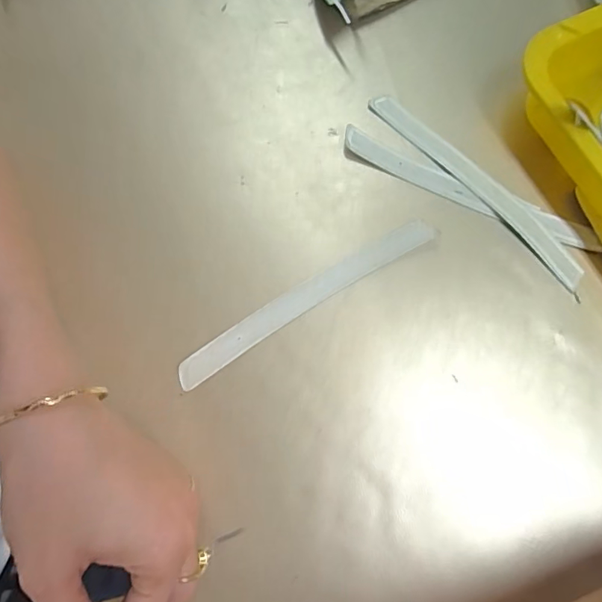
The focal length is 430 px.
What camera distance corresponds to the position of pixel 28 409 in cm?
17.7

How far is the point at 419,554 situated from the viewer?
24.6 centimetres

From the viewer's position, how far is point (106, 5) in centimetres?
35.3

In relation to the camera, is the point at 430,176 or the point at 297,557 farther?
the point at 430,176

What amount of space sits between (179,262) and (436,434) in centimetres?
19.9

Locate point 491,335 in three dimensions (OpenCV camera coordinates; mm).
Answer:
(125, 22, 283)

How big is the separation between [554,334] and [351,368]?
0.135 meters

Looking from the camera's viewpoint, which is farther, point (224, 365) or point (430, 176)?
point (430, 176)

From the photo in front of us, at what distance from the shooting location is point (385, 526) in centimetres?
25.2

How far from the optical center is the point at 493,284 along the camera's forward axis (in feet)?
0.950

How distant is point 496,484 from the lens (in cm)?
25.9

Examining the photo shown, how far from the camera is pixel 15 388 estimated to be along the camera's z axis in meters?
0.182

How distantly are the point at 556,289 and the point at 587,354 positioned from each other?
0.151 ft

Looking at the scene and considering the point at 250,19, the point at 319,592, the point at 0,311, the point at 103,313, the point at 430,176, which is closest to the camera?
the point at 0,311

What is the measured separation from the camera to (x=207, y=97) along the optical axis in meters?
0.327

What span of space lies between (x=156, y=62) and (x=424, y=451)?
34.1 cm

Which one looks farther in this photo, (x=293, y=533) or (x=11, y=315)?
(x=293, y=533)

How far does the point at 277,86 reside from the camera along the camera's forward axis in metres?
0.330

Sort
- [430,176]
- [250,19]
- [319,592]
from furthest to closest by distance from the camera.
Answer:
1. [250,19]
2. [430,176]
3. [319,592]

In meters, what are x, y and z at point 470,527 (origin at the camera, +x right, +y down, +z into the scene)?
(0.098, 0.131, 0.250)

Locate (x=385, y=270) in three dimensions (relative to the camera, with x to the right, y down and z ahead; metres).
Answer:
(0.057, -0.020, 0.289)

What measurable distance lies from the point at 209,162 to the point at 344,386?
18.5 centimetres

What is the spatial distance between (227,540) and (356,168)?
0.847 ft
